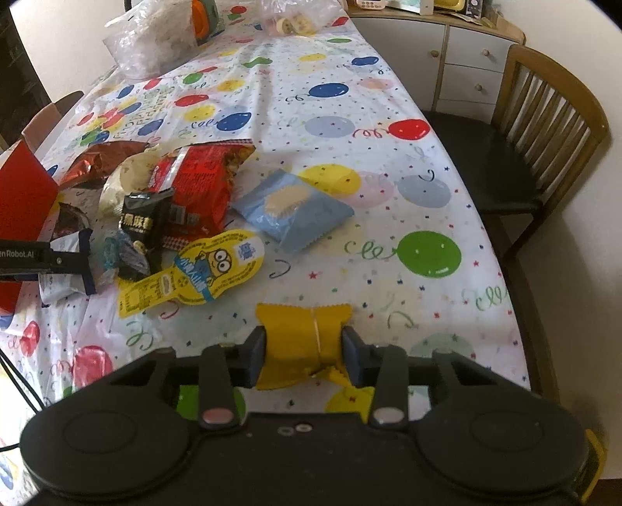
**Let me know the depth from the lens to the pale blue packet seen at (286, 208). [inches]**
It's about 8.0 inches away.

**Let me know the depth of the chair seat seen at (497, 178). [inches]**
It's about 25.7 inches away.

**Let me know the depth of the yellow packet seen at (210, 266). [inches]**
It's about 7.8 inches away.

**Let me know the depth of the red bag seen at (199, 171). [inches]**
It's about 8.7 inches away.

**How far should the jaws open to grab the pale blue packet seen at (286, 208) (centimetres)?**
Looks like 4.7 centimetres.

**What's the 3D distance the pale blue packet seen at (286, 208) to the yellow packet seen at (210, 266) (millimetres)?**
Estimated: 68 millimetres.

